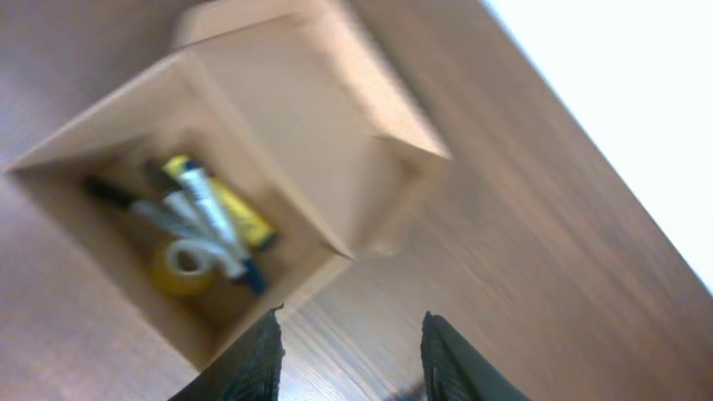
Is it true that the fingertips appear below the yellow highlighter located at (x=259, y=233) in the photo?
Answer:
Yes.
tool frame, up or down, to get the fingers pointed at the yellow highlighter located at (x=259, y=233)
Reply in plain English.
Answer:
For pointing at the yellow highlighter located at (x=259, y=233), the required vertical shift in the gripper's frame is down.
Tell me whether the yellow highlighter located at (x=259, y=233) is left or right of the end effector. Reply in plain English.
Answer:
From the hand's current position, the yellow highlighter located at (x=259, y=233) is to the left.
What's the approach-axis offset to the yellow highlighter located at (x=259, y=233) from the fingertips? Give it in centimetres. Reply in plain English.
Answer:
Along the tool axis, the yellow highlighter located at (x=259, y=233) sits beyond the tool tip by 23.4 centimetres.
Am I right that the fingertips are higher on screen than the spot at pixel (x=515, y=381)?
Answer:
Yes.
